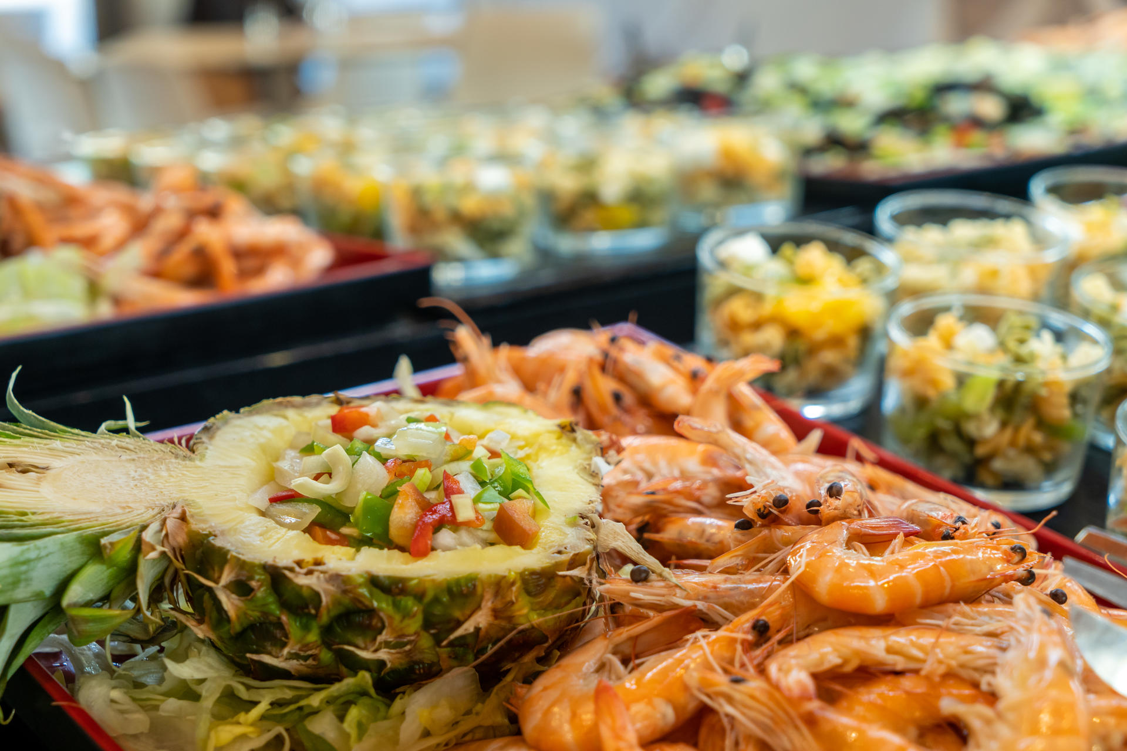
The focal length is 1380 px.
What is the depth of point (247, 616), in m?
0.362
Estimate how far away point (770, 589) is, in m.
0.380
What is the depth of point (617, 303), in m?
0.771
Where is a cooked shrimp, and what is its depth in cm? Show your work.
Location: (900, 567)
Endpoints: (789, 564), (1032, 567)
Size in pixels = √((1032 − 789)² + (567 − 564)²) = 243 px
Physical size ≈ 6.5 cm
Distance from the camera = focal length × physical size ÷ size in pixels = 1380 × 6.5 ÷ 243 = 36.9 cm
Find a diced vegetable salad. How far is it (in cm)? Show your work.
Location: (404, 484)
Endpoints: (259, 489), (543, 498)
Size in pixels = √((543 − 259)² + (498 − 489)²) = 284 px
Physical size ≈ 7.9 cm
Distance from the camera = focal length × physical size ÷ size in pixels = 1380 × 7.9 ÷ 284 = 38.4 cm
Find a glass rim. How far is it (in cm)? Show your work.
Location: (1005, 305)
Endpoints: (888, 314), (1112, 352)
Size in pixels = √((1112 − 888)² + (352 − 314)²) = 227 px
Physical size ≈ 9.0 cm
Distance from the camera = focal length × physical size ÷ size in pixels = 1380 × 9.0 ÷ 227 = 54.7 cm
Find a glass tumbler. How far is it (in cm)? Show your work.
Location: (798, 307)
Endpoints: (701, 237), (877, 366)
Size in pixels = √((877 − 701)² + (366 − 237)²) = 218 px
Physical size ≈ 9.5 cm
Distance from the camera = focal length × physical size ÷ size in pixels = 1380 × 9.5 ÷ 218 = 60.1 cm
